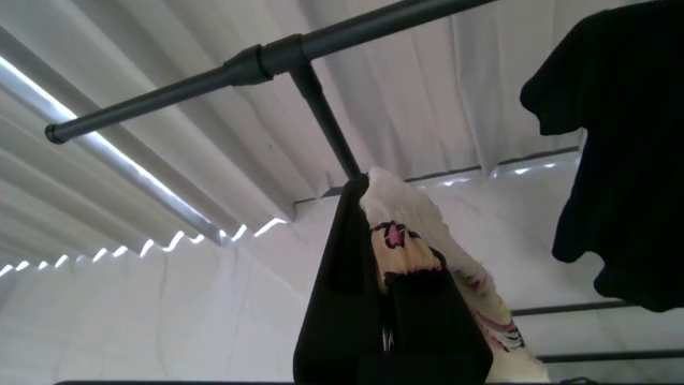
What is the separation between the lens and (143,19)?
96.5 centimetres

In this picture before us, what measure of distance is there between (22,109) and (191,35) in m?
0.695

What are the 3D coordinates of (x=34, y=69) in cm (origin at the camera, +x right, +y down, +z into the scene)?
(-93.4, -37.7, 104.0)

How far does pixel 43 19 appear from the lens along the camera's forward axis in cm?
91.7

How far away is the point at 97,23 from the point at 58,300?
1.787 meters

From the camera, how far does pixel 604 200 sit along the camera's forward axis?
612 mm

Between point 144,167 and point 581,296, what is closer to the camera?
point 581,296

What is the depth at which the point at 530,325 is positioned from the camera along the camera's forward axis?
110.0 centimetres

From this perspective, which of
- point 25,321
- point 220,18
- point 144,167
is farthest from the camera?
point 25,321

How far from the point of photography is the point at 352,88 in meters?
1.195

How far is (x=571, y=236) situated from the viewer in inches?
29.44

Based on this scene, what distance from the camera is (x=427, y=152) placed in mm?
1474

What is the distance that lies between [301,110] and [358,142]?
24.9cm

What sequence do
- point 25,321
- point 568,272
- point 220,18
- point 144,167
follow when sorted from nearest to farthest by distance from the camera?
point 220,18 < point 568,272 < point 144,167 < point 25,321

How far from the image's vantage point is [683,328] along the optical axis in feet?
3.164

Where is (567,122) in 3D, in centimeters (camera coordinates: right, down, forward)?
(34.3, -10.6, 52.6)

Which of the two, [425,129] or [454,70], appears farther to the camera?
[425,129]

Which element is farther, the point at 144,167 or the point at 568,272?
the point at 144,167

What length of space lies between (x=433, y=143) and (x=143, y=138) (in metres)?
1.111

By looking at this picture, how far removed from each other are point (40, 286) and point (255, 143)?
1.802 meters

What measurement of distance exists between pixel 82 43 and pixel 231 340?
46.62 inches

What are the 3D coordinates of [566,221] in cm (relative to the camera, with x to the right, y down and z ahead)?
(47.7, 6.2, 73.4)

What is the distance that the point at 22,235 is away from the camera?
188.3 centimetres
